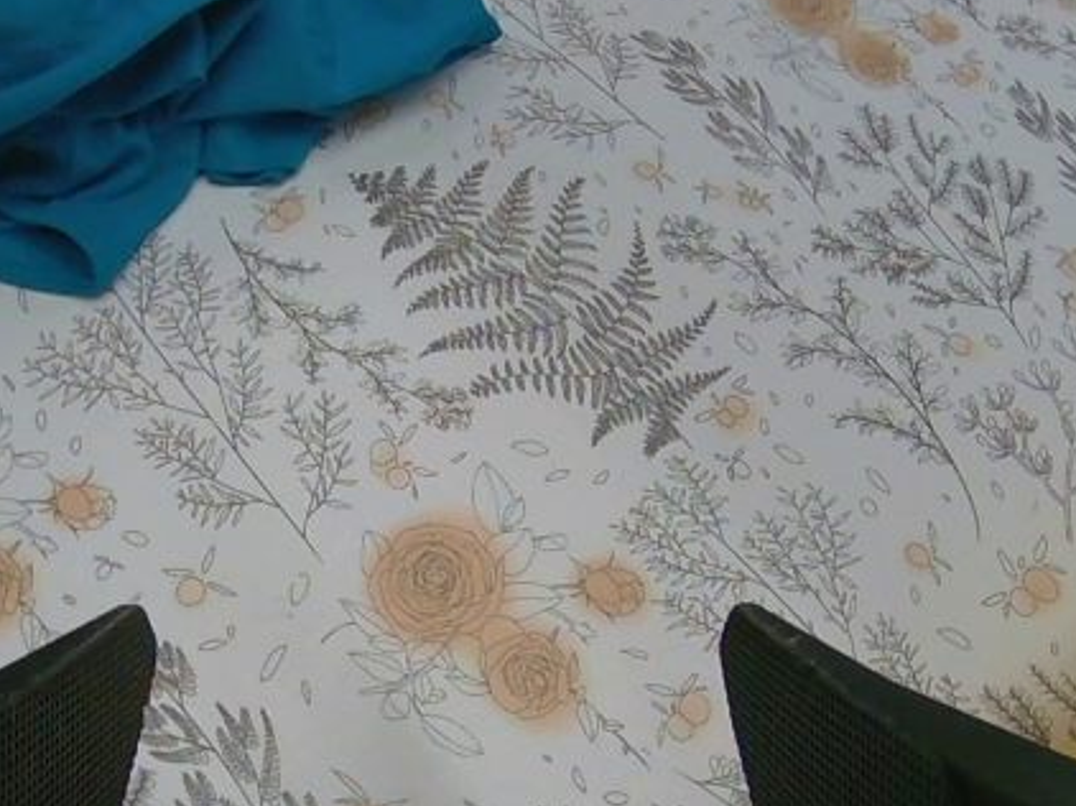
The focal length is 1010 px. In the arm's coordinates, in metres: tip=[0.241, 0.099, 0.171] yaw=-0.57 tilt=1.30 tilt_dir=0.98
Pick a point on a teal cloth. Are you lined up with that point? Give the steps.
Teal cloth: at (3, 82)
Going straight down, the gripper lands at: (398, 792)
Error right in the image ≈ -0.131 m
Error up in the image ≈ 0.203 m
Image right, in the arm's axes = (cos(yaw), sin(yaw)) = (cos(-0.57), sin(-0.57)) = (0.842, -0.540)
Image up, in the arm's axes = (-sin(yaw), cos(yaw)) = (0.540, 0.842)
Move = error right × image right + error up × image up = -0.131 × (0.842, -0.540) + 0.203 × (0.540, 0.842) = (-0.001, 0.242) m
New position = tip + move = (0.241, 0.099) + (-0.001, 0.242) = (0.240, 0.341) m
Length of the move = √((-0.001)² + 0.242²) = 0.242 m
Lined up (within 0.02 m)? 0.242 ≥ 0.02, so no
